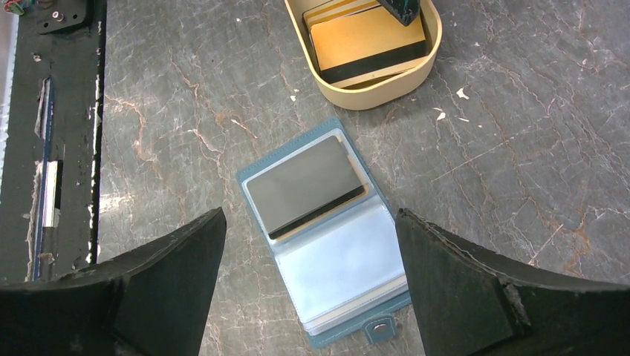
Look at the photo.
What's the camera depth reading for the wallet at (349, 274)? 23.5 cm or so.
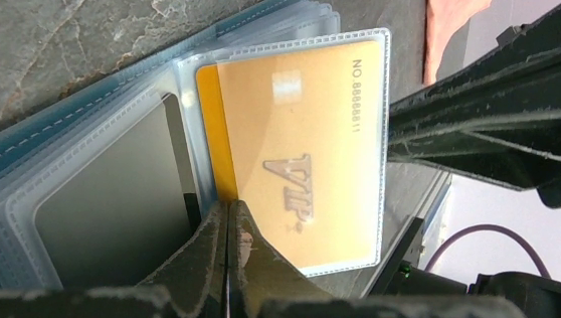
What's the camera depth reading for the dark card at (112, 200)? 9.5 cm or so.
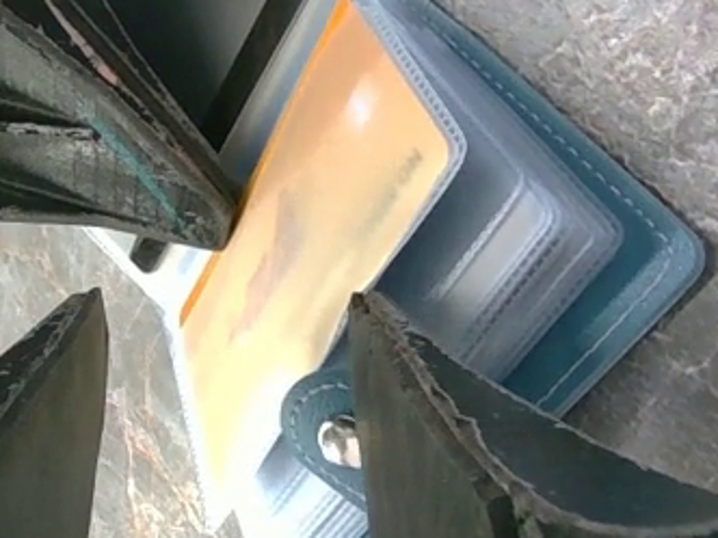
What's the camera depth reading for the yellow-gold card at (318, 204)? 16.6 cm or so.
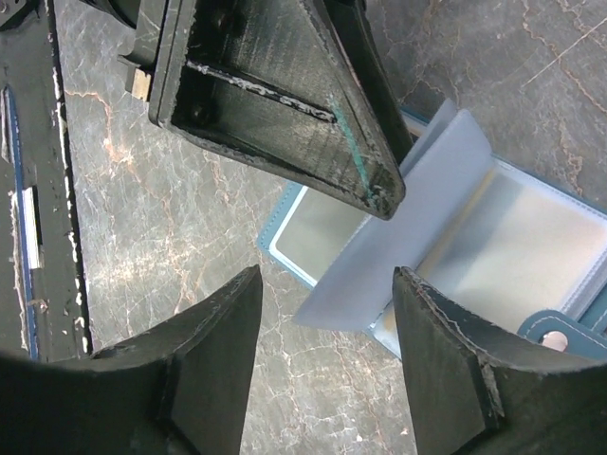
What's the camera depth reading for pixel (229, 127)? 14.6 cm or so.
